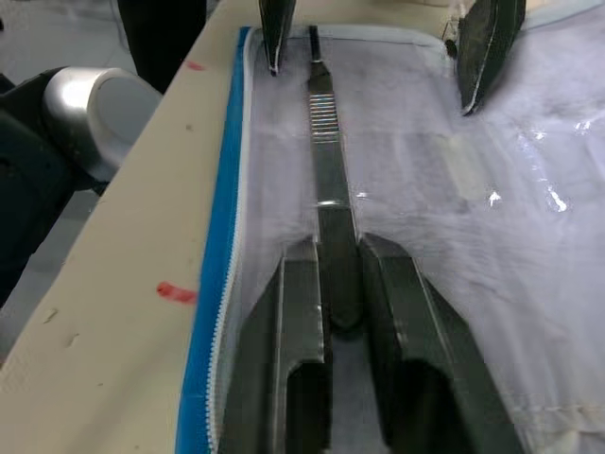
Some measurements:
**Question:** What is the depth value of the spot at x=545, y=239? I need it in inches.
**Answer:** 4.3 in

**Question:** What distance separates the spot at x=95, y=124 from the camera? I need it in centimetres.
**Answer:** 26.9 cm

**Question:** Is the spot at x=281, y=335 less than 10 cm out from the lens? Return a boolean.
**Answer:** True

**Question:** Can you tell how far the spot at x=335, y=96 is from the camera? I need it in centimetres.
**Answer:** 14.1 cm

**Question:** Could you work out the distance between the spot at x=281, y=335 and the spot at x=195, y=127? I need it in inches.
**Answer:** 3.9 in

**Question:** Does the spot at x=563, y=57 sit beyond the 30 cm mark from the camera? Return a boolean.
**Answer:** False

